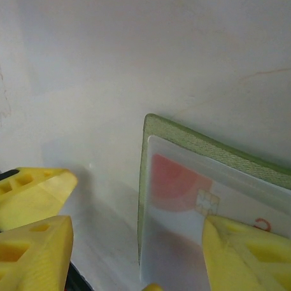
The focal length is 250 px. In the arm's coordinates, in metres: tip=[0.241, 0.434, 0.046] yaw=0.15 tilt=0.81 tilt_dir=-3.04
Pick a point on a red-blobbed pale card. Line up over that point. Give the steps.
Red-blobbed pale card: at (173, 176)
Spot straight below the gripper: (174, 202)
Offset right in the picture ≈ -0.002 m
Offset up in the picture ≈ 0.011 m
Picture right, in the arm's axes = (cos(yaw), sin(yaw)) = (cos(0.15), sin(0.15)) = (0.989, 0.149)
Picture up, in the arm's axes = (-sin(yaw), cos(yaw)) = (-0.149, 0.989)
Move = offset right × picture right + offset up × picture up = -0.002 × (0.989, 0.149) + 0.011 × (-0.149, 0.989) = (-0.004, 0.011) m
Target = tip + move = (0.241, 0.434) + (-0.004, 0.011) = (0.237, 0.445) m
Length of the move = √((-0.004)² + 0.011²) = 0.012 m
Lined up before the move (within 0.02 m)? 0.012 < 0.02, so yes
